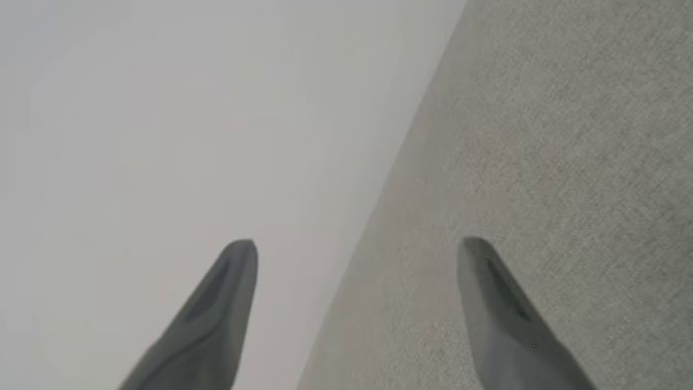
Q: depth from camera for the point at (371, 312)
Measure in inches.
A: Approximately 15.7 in
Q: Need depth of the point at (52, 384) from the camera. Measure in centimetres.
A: Approximately 84.0 cm
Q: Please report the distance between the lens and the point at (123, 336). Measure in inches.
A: Approximately 32.6 in
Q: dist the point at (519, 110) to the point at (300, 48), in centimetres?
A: Approximately 37.7 cm
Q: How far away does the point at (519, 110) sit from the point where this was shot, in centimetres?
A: Approximately 24.4 cm
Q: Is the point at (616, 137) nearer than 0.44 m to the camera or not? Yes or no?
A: Yes
